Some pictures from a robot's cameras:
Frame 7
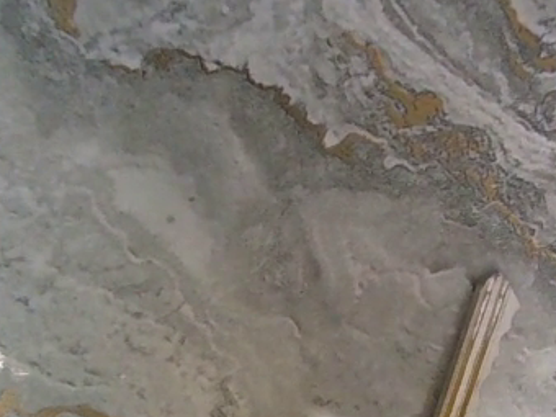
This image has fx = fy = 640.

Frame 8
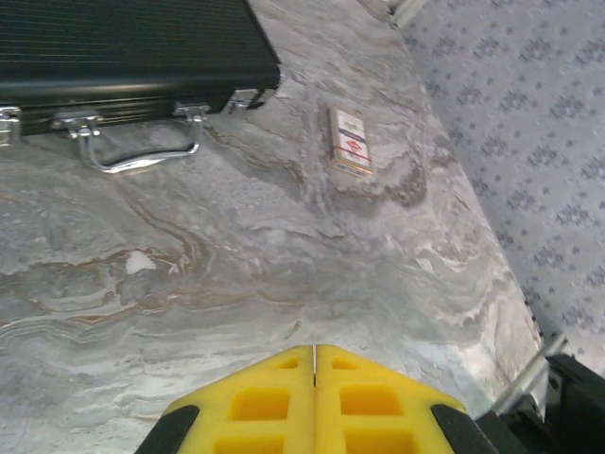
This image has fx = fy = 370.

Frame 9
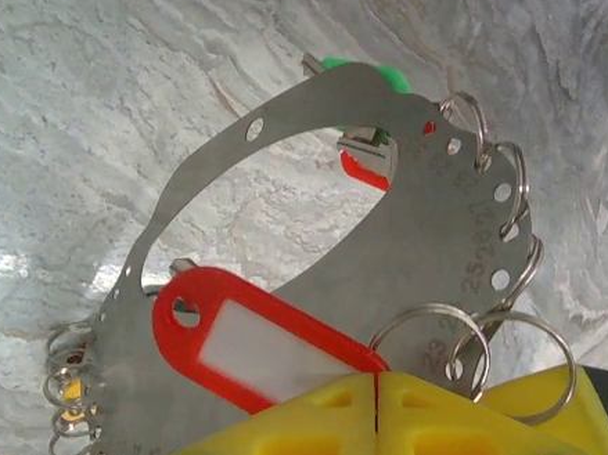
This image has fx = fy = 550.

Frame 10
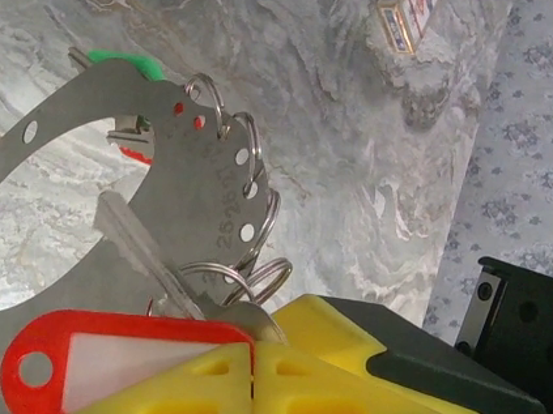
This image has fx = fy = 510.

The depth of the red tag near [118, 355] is 0.087 m.
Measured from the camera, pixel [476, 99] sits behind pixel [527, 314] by 0.514 m.
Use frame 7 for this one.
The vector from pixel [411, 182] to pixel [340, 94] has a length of 0.016 m.
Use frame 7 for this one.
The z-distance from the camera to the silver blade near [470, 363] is 0.097 m.
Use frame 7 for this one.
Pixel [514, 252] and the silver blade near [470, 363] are 0.019 m apart.
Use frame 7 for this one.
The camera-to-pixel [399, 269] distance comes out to 0.092 m.
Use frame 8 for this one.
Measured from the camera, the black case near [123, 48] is 0.270 m away.
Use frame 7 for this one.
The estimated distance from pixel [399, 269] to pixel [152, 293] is 0.035 m.
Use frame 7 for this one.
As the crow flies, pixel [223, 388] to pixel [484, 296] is 0.041 m.
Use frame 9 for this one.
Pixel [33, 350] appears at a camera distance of 0.219 m.
